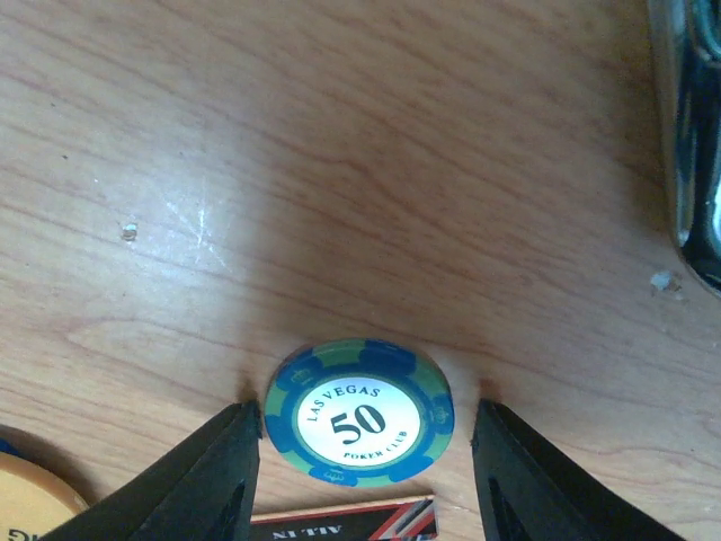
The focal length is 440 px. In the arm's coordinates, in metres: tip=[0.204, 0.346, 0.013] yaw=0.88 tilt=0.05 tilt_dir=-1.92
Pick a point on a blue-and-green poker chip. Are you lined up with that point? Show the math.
Blue-and-green poker chip: at (361, 411)
Going straight down, the gripper lands at: (365, 426)
Gap right in the picture ≈ -0.001 m
Gap up in the picture ≈ 0.007 m
Picture right, in the arm's axes = (cos(yaw), sin(yaw)) = (cos(0.88), sin(0.88)) = (0.637, 0.771)
Picture up, in the arm's axes = (-sin(yaw), cos(yaw)) = (-0.771, 0.637)
Move = gap right × picture right + gap up × picture up = -0.001 × (0.637, 0.771) + 0.007 × (-0.771, 0.637) = (-0.006, 0.004) m
Target = tip + move = (0.204, 0.346) + (-0.006, 0.004) = (0.198, 0.350) m
Distance to move = √((-0.006)² + 0.004²) = 0.007 m
Lined up (within 0.02 m)? 0.007 < 0.02, so yes
